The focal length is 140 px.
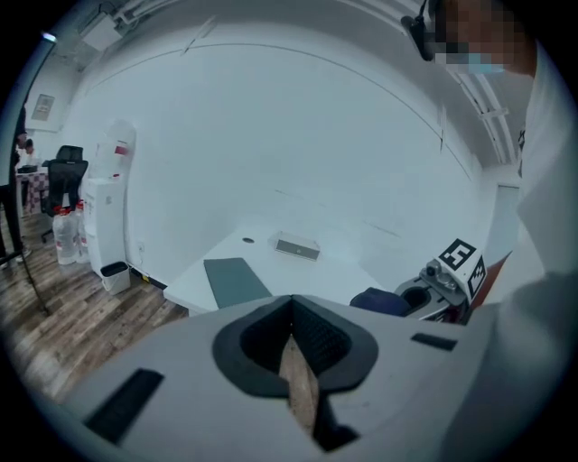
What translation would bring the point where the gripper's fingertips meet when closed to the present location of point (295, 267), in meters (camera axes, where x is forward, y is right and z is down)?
(0.494, 0.021, 0.119)

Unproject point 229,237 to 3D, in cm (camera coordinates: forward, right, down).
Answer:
(67.9, -31.2, 4.3)

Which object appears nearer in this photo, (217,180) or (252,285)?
(252,285)

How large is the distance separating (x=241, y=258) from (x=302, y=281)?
25.5cm

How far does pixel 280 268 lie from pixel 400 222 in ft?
3.195

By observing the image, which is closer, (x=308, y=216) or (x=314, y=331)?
(x=314, y=331)

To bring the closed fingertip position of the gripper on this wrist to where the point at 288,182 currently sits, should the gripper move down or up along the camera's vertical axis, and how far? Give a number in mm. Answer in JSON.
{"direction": "up", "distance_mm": 329}

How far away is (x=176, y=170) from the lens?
0.700m

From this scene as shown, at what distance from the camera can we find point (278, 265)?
1.882 feet

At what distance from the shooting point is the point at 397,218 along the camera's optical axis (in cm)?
87.0

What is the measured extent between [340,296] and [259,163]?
30.87 inches

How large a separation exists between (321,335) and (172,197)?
3.538 ft

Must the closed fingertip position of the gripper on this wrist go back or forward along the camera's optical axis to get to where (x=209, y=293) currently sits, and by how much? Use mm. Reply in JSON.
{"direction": "forward", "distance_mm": 192}

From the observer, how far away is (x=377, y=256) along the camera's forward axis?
92.6 cm

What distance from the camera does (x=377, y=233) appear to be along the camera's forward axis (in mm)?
884

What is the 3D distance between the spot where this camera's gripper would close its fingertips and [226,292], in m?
0.289

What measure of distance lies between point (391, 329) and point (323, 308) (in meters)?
0.042

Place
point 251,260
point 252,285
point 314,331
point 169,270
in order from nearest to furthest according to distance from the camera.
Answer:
point 314,331 → point 252,285 → point 251,260 → point 169,270

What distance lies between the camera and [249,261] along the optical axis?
0.530 m

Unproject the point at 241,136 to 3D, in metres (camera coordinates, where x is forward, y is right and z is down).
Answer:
(0.691, -0.283, -0.553)

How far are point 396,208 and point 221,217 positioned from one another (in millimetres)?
1220

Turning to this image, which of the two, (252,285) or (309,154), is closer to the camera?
(252,285)

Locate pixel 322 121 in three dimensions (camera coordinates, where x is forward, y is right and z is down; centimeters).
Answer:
(69.2, 20.5, -66.5)

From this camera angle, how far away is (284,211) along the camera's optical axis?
80.8 centimetres

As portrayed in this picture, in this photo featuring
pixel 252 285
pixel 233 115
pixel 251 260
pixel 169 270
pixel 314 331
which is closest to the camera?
pixel 314 331

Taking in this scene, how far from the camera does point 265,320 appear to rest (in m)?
0.069

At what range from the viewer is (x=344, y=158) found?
0.753m
